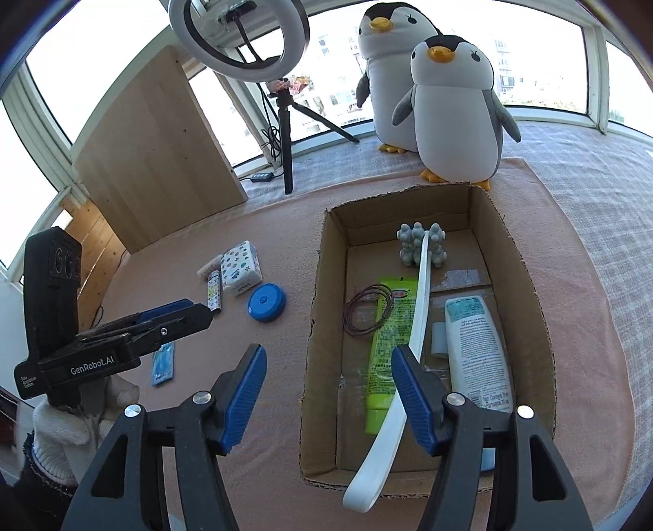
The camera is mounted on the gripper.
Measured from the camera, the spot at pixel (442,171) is 11 inches away.
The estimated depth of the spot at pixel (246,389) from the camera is 3 inches.
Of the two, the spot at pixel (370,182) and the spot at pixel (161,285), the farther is the spot at pixel (161,285).
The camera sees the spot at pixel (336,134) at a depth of 20 inches.
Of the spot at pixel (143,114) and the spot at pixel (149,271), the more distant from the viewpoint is the spot at pixel (149,271).
